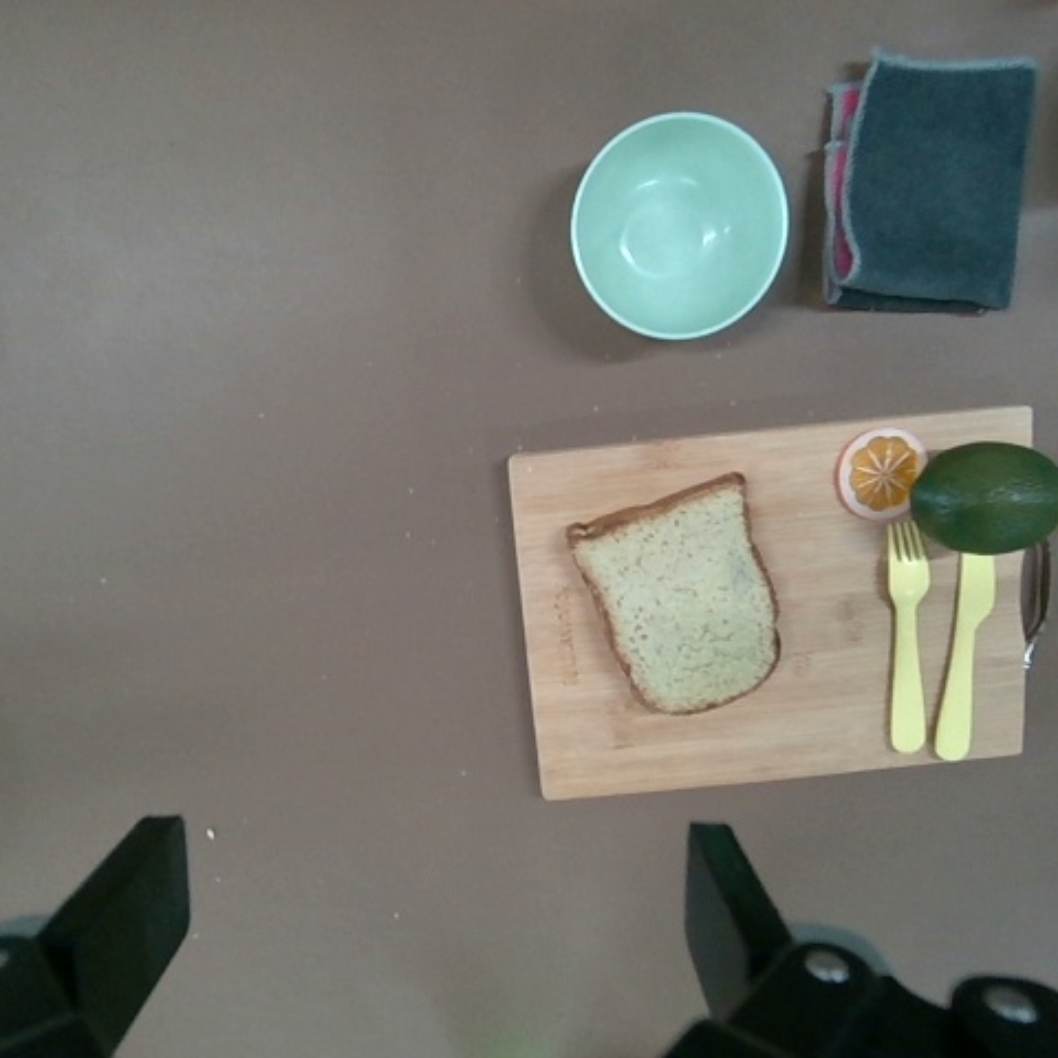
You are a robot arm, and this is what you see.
- width of the small orange slice at (x=880, y=463): 47 mm
- spatial distance the green bowl at (x=679, y=230) to the small orange slice at (x=880, y=463): 190 mm
- estimated width of the green bowl at (x=679, y=230): 118 mm
